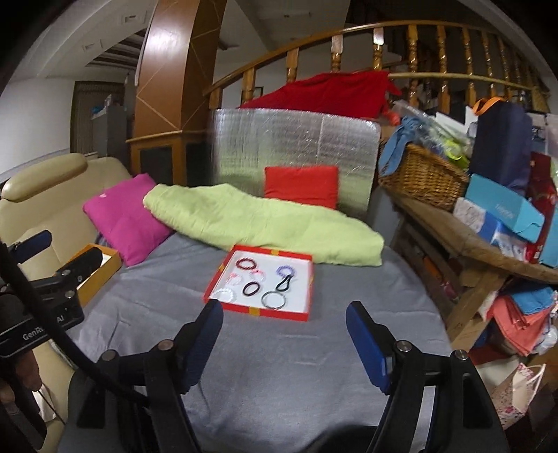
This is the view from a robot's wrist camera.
The camera sees the surface at (340, 236) at a depth of 73 centimetres.
Between the surface at (238, 74) and the surface at (162, 276), the nearer to the camera turns out to be the surface at (162, 276).
The distance of the surface at (302, 75) from the surface at (220, 357) is about 453 centimetres.
